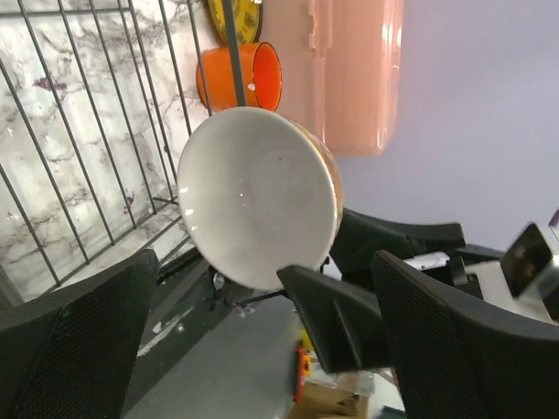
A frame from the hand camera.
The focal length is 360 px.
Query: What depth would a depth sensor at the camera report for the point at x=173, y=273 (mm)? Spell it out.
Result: four hundred fifty-nine millimetres
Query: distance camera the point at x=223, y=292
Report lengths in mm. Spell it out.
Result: five hundred sixty-seven millimetres
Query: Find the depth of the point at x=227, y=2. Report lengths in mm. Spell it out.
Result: two hundred ninety-seven millimetres
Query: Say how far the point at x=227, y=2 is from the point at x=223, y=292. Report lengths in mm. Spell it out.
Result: four hundred nine millimetres
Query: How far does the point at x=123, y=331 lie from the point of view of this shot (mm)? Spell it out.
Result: one hundred seventeen millimetres
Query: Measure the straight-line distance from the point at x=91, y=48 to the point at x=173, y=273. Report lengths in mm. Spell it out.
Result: two hundred sixty-eight millimetres
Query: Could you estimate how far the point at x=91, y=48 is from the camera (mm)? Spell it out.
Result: three hundred eighteen millimetres
